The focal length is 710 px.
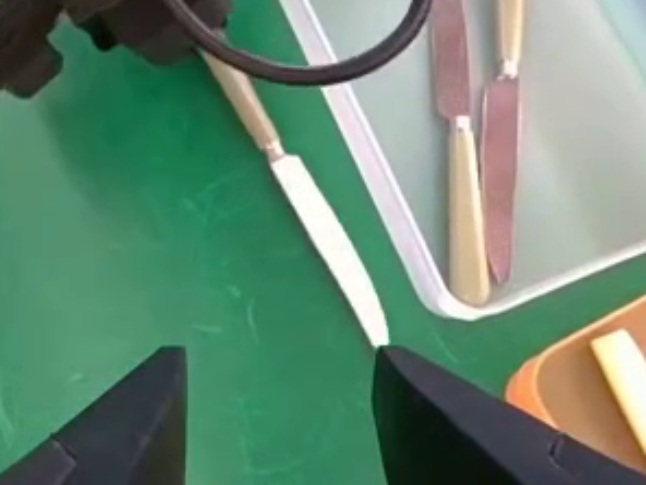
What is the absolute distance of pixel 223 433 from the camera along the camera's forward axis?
0.356 m

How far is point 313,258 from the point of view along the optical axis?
386 mm

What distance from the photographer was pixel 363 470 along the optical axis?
1.173 feet

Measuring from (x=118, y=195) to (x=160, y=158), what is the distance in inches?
1.24

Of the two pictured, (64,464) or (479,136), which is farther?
(479,136)

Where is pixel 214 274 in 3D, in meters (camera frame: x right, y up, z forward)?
(-0.059, -0.017, 0.379)

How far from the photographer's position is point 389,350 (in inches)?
4.19

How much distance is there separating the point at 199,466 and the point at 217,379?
1.76 inches

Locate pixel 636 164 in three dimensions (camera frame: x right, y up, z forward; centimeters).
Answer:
(16.8, 4.2, 41.4)

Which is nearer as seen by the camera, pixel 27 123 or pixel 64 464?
pixel 64 464

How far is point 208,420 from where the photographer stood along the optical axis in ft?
1.172

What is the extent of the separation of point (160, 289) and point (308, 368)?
0.089 meters

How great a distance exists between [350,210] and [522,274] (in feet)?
0.317

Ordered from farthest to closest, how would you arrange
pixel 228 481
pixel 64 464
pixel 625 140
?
pixel 625 140
pixel 228 481
pixel 64 464

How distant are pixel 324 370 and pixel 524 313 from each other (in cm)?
10.9

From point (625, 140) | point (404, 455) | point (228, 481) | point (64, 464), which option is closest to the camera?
point (64, 464)

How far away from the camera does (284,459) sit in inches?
13.99

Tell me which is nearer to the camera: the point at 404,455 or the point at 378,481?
the point at 404,455

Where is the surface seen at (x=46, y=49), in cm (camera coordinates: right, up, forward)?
(-14.0, 9.8, 34.7)

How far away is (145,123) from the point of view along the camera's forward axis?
400mm

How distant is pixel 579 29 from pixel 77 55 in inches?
11.49

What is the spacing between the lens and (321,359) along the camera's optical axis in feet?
1.218

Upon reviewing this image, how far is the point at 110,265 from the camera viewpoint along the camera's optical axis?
1.231 ft
